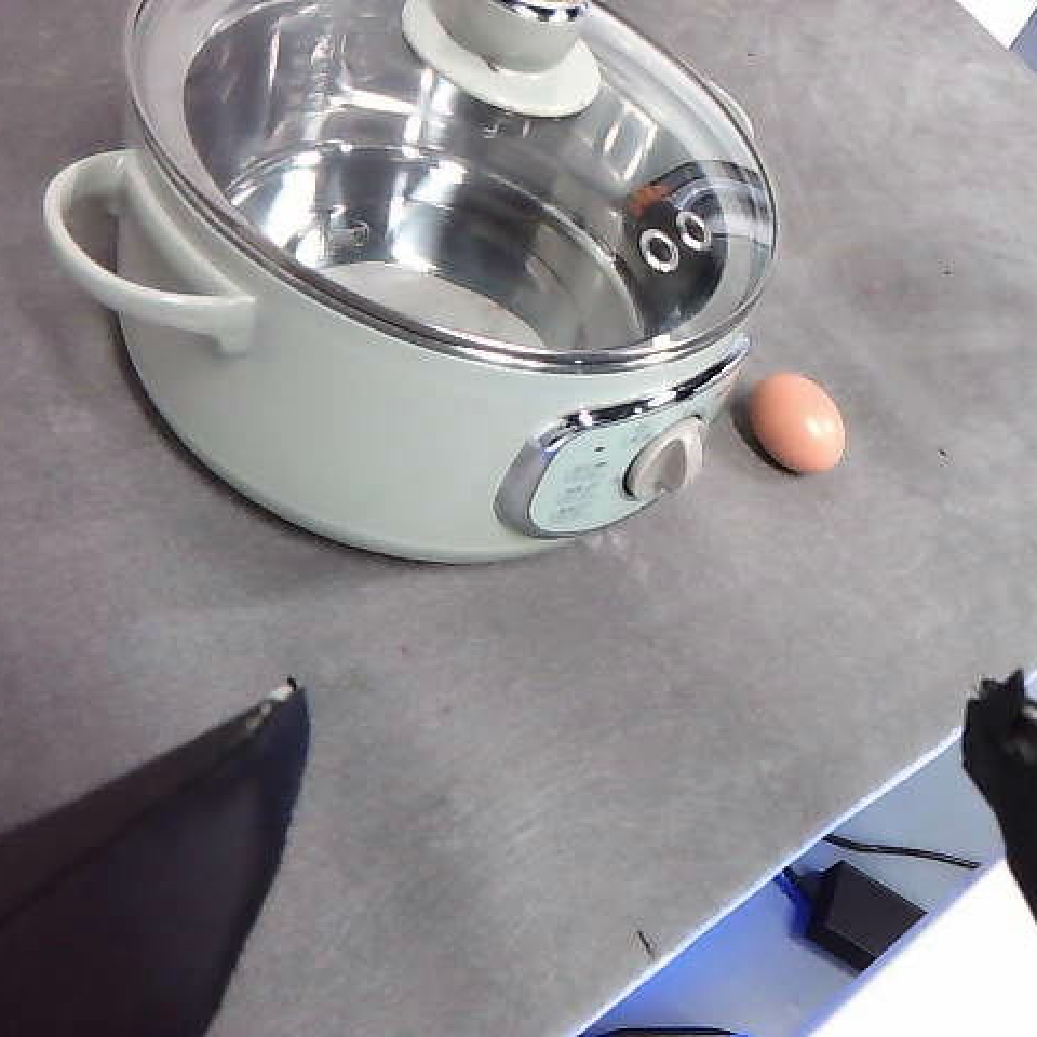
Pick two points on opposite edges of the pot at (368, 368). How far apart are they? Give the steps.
Physical span ≈ 23.0 cm
Opposite edges: (76, 281), (768, 281)
Span in pixels = 768 − 76 = 692 px
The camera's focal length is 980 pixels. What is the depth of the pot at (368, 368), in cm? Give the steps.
Distance from the camera = focal length × physical span / span in pixels = 980 × 23.0 / 692 = 32.6 cm
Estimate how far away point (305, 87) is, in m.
0.399
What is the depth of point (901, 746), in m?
0.443
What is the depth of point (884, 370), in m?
0.608
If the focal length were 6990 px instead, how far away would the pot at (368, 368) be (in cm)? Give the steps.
Distance from the camera = focal length × physical span / span in pixels = 6990 × 23.0 / 692 = 232.3 cm
